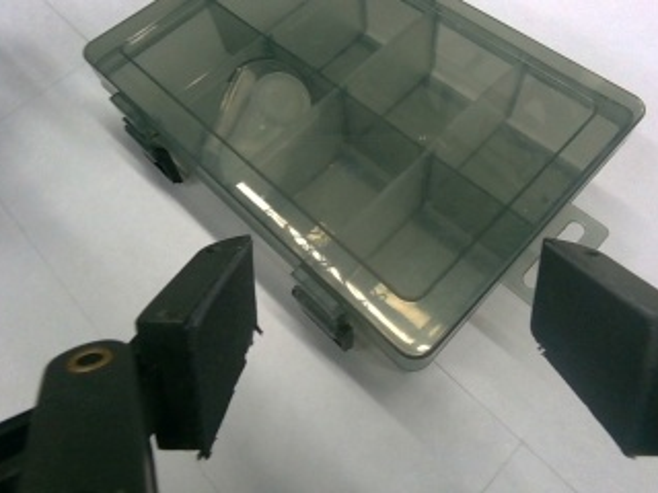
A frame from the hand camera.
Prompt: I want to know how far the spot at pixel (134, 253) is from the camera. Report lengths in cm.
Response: The distance between the lens and the spot at pixel (134, 253) is 21.5 cm.

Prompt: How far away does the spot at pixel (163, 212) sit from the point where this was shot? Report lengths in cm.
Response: The distance from the camera to the spot at pixel (163, 212) is 22.3 cm.

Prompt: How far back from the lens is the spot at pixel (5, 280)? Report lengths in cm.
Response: From the viewpoint of this photo, the spot at pixel (5, 280) is 21.8 cm away.

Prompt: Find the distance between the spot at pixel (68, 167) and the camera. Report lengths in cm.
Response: The spot at pixel (68, 167) lies at roughly 24.1 cm from the camera.

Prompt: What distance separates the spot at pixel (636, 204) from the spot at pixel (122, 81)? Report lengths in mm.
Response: The vector from the spot at pixel (636, 204) to the spot at pixel (122, 81) has a length of 232 mm.

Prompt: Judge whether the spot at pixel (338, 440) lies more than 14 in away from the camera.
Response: No

